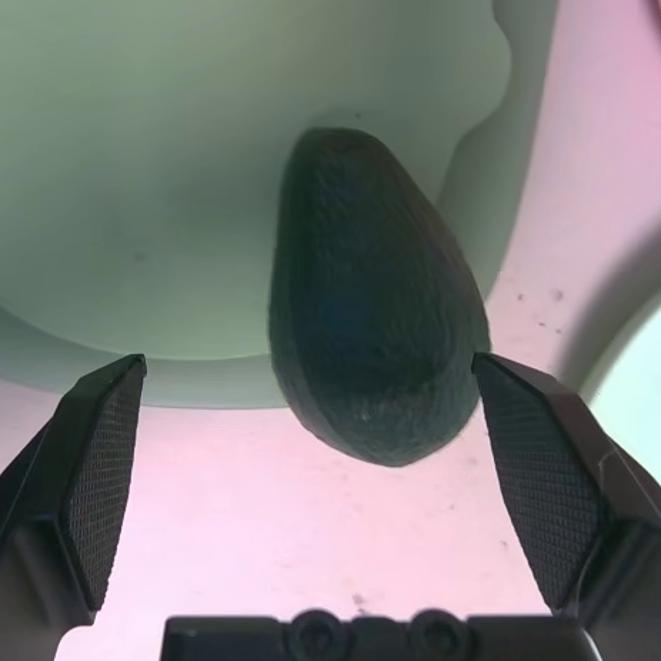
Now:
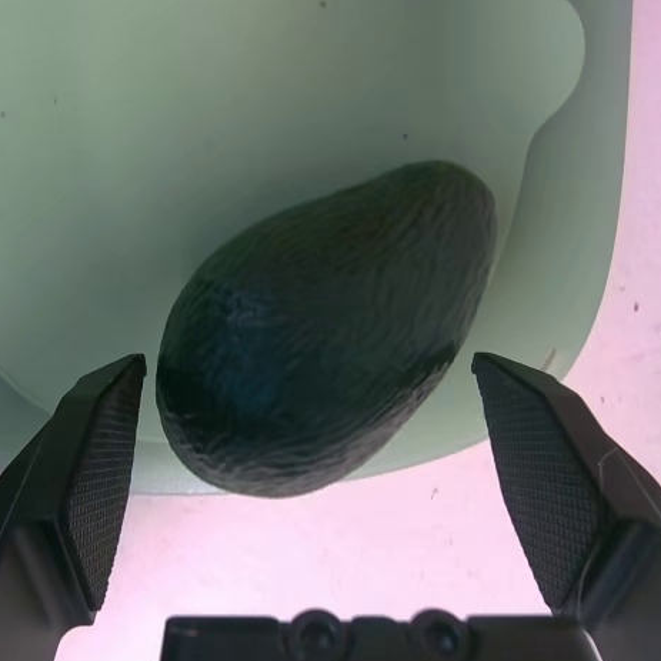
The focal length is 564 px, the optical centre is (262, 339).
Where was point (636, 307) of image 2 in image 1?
[520, 297]
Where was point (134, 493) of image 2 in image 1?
hidden
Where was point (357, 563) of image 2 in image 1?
[261, 492]
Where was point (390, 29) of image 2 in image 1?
[355, 25]
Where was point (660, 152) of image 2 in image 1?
[555, 171]
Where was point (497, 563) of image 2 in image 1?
[381, 505]
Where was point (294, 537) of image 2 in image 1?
[209, 462]
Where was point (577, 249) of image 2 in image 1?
[481, 240]
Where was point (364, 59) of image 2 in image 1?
[330, 46]
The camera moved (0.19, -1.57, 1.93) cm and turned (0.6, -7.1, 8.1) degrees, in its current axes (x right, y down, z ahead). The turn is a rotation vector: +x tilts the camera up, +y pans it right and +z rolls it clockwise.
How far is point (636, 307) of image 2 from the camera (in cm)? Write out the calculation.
In image 1: (520, 297)
Lens distortion: small
Without the rotation = (520, 297) rotated by (-0.6, 7.1, -8.1) degrees = (601, 257)
Shift in y = 257 - 307 = -50 px
Pixels from centre = 257 - 339 = -82 px
Depth = (focal length * move down - pixels from centre * move ahead) / shift = (564 * (-1.57) - (-82) * 1.93) / (-50) = (-885.48 - (-158.26)) / (-50) = -727.22 / (-50) = 14.5 cm
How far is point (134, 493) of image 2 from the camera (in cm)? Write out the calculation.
In image 1: hidden, so can't triangulate
Estimated depth ~ 16.3 cm
